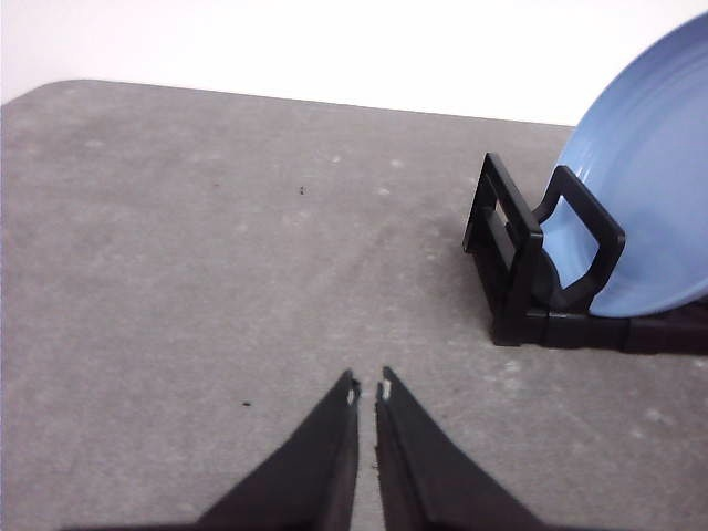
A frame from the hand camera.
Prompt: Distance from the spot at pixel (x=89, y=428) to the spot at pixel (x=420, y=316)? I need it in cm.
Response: 19.2

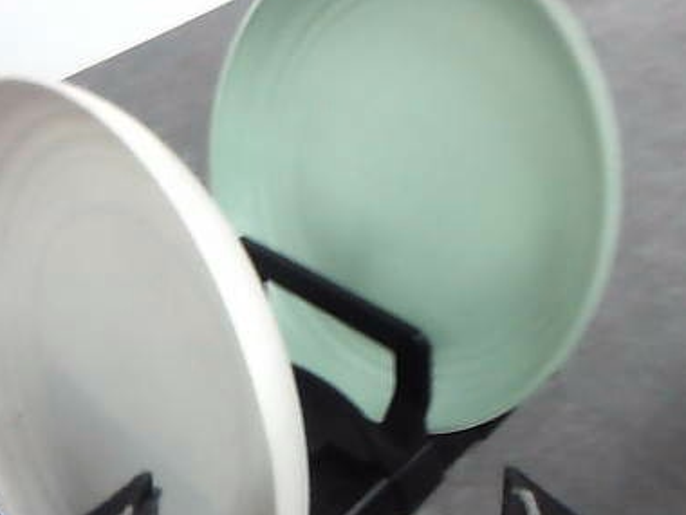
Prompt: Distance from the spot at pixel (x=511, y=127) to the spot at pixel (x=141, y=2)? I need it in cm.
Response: 49.3

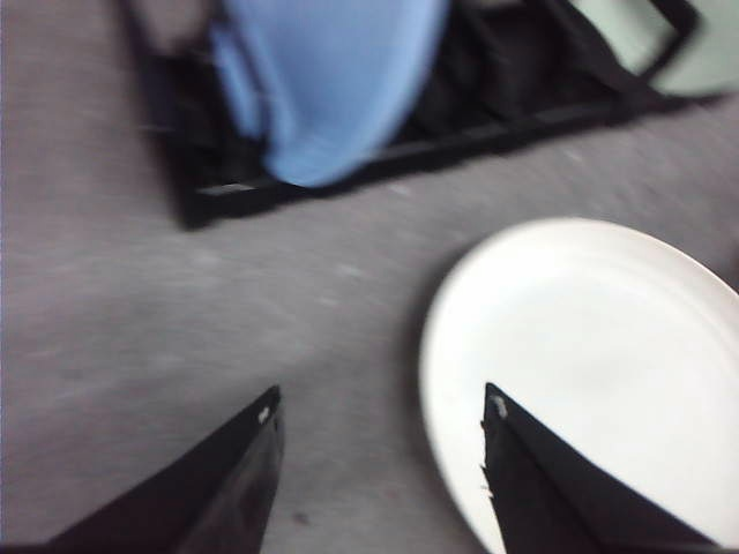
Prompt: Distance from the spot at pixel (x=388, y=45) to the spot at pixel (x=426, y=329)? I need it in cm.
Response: 14.5

